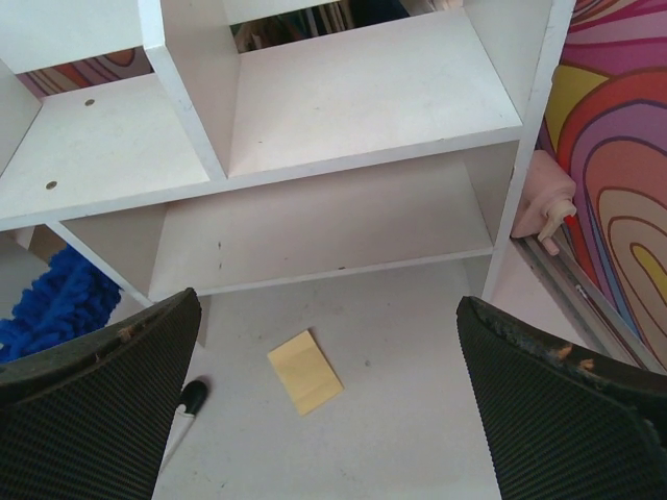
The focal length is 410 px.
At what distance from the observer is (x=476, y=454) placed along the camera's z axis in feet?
1.206

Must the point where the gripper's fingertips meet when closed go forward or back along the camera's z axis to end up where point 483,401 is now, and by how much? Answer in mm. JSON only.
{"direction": "back", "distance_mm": 23}

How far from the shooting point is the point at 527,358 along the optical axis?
0.322ft

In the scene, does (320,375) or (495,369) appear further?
(320,375)

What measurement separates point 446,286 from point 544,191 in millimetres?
145

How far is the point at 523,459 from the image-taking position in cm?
10.0

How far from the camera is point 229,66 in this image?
298 mm

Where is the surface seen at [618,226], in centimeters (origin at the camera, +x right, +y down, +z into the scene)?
(28.5, -2.8, 40.7)

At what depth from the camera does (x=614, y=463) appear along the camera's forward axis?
0.226 ft

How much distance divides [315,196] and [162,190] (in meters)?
0.172

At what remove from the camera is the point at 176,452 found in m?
0.417

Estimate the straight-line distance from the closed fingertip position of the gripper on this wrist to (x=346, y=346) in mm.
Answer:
310

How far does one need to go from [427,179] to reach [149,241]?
273 millimetres

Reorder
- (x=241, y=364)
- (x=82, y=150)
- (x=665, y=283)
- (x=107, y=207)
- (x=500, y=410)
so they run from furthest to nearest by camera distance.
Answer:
1. (x=241, y=364)
2. (x=665, y=283)
3. (x=82, y=150)
4. (x=107, y=207)
5. (x=500, y=410)

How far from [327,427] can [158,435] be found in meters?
0.315

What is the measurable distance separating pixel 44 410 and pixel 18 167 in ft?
1.050

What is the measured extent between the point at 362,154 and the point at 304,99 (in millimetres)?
73

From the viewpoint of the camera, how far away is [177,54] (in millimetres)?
204

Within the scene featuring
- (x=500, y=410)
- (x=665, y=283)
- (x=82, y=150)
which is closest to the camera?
(x=500, y=410)

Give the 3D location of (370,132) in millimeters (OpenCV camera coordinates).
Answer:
(24, -77, 260)

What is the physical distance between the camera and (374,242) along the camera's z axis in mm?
368

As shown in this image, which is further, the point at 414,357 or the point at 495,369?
the point at 414,357

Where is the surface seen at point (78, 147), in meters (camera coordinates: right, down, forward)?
(-0.193, -0.081, 0.311)

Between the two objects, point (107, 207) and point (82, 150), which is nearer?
point (107, 207)

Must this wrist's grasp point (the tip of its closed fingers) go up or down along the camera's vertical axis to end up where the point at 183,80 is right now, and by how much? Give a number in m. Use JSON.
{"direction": "up", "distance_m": 0.105}

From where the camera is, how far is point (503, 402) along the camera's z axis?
0.111m

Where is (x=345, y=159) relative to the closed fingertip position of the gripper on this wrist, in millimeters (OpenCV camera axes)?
(10, -76, 105)
